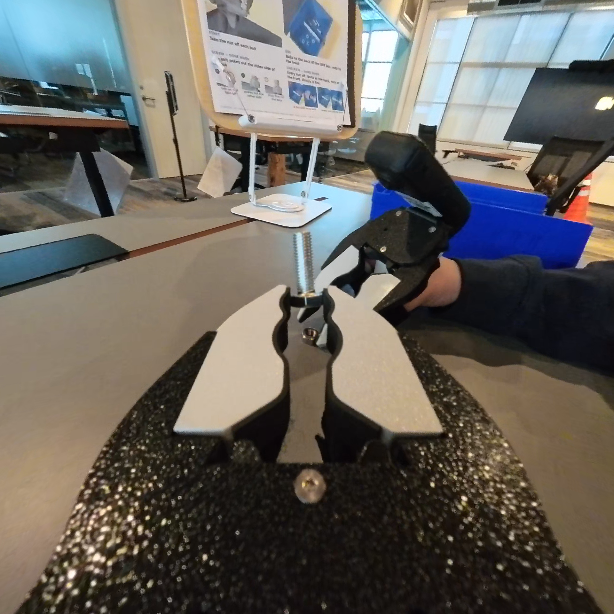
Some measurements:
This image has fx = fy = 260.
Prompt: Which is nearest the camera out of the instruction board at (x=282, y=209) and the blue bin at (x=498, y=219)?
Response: blue bin

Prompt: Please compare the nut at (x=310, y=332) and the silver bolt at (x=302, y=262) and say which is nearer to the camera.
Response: silver bolt

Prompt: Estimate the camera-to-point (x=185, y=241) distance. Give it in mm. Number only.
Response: 415

